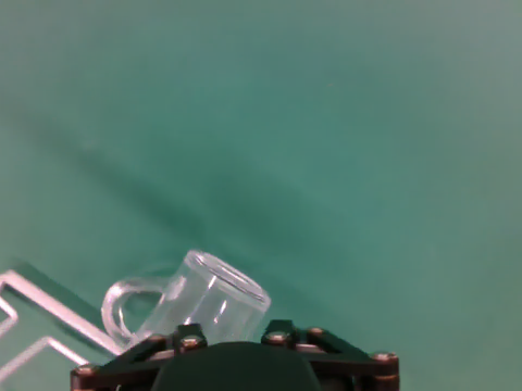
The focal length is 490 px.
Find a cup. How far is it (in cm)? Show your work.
Position in the image: (211, 298)
Opposite edges: (104, 303), (266, 293)
Apparent span = sqrt((266 - 104)**2 + (303 - 293)**2) = 162 px
True span ~ 13.4 cm
Distance = focal length * true span / apparent span = 490 * 13.4 / 162 = 40.5 cm
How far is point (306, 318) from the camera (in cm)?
40.9
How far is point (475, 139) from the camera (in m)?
0.380
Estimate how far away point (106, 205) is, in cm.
39.2
